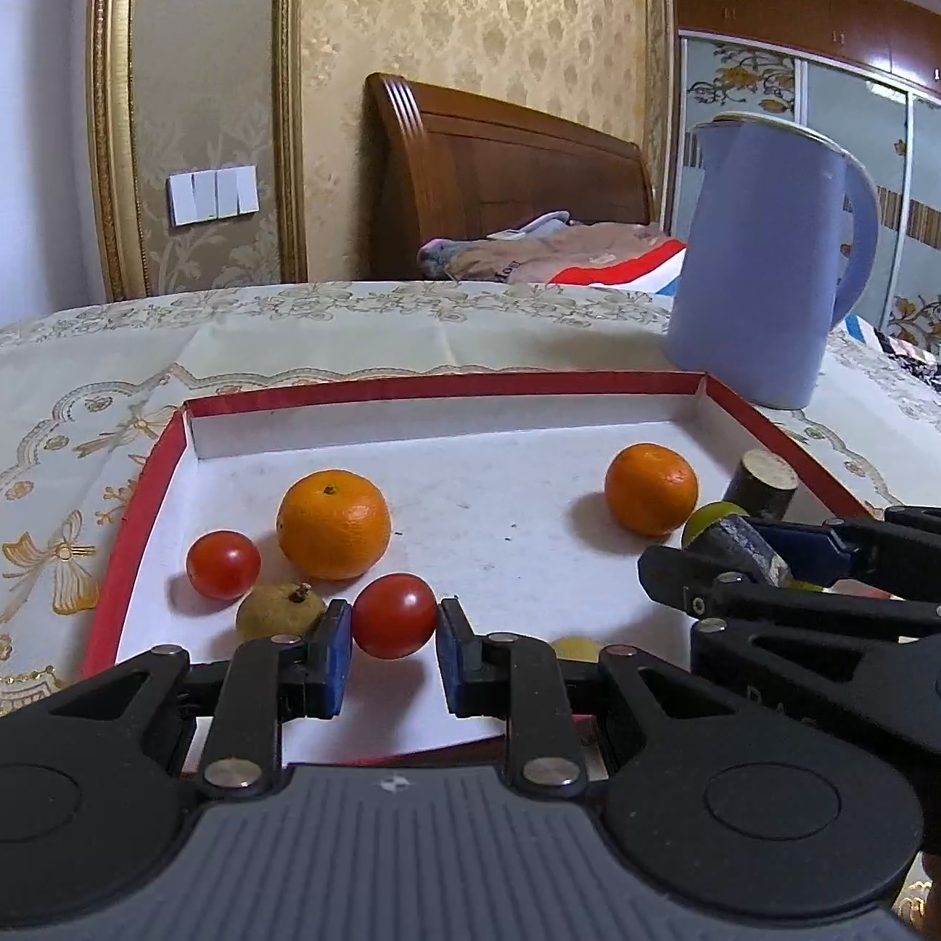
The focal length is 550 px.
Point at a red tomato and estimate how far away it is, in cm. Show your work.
Location: (392, 620)
Edge pixels: (393, 574), (393, 659)
Size in pixels = 659 - 574 = 85 px
Physical size ~ 2.3 cm
Depth = focal length * physical size / size in pixels = 550 * 2.3 / 85 = 14.9 cm
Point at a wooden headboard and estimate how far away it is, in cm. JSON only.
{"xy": [472, 165], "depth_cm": 119.4}
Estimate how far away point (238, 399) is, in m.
0.259
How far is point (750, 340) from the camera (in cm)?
34.7
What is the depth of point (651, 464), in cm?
21.7
